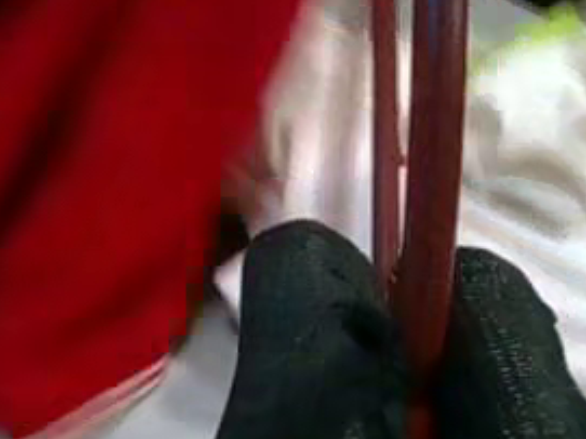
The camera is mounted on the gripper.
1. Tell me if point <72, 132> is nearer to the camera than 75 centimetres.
yes
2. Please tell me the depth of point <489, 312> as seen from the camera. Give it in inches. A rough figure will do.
3
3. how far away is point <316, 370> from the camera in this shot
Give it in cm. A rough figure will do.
6
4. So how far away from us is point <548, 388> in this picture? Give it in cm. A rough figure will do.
7
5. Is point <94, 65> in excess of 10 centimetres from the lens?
yes
